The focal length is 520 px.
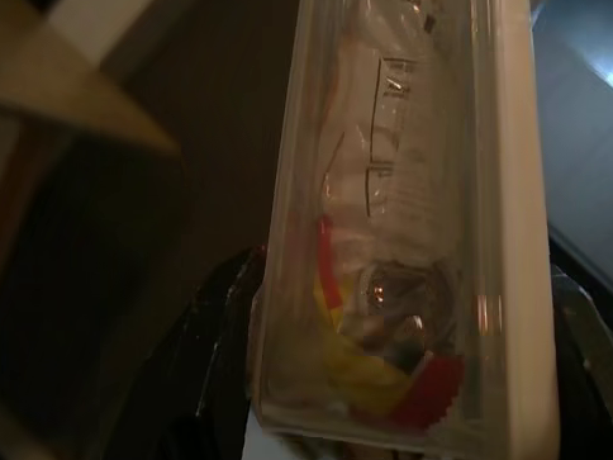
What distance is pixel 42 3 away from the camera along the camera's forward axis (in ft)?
3.085

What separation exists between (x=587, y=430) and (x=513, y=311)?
1.7 centimetres

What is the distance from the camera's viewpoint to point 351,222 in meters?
0.104

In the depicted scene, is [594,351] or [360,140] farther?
[360,140]

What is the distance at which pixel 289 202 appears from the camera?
10.6 centimetres

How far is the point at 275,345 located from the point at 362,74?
0.068m

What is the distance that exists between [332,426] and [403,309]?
23 millimetres

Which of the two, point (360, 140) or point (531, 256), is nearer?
point (531, 256)

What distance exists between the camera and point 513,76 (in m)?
0.081

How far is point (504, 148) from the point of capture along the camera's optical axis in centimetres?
7.4

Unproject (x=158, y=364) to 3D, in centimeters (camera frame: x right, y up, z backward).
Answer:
(-2.0, -1.9, -7.4)

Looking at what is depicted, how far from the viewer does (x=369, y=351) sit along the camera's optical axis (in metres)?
0.086

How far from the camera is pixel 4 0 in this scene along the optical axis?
875 millimetres

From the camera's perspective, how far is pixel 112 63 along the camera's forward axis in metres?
0.936

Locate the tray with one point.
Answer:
[419,162]

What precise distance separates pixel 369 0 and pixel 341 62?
0.019 m

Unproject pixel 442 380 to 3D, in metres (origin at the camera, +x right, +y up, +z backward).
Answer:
(0.020, -0.022, -0.075)
